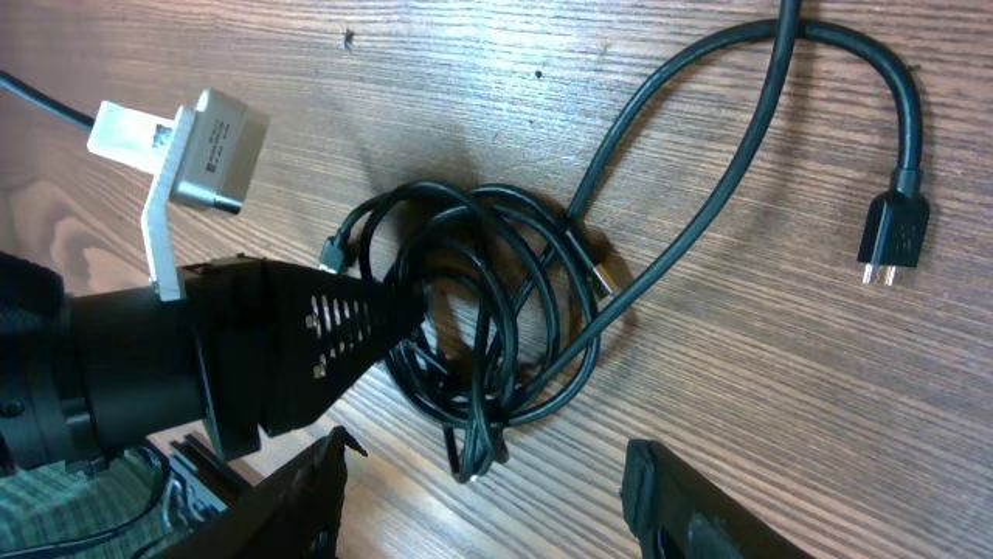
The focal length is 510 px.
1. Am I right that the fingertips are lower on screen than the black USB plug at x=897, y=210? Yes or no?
Yes.
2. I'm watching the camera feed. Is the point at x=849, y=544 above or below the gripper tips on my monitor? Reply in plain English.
In the picture, the point at x=849, y=544 is below the gripper tips.
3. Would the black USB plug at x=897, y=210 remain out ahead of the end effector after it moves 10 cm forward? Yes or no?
no
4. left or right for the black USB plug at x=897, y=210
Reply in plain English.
The lateral correction needed for the black USB plug at x=897, y=210 is to the right.
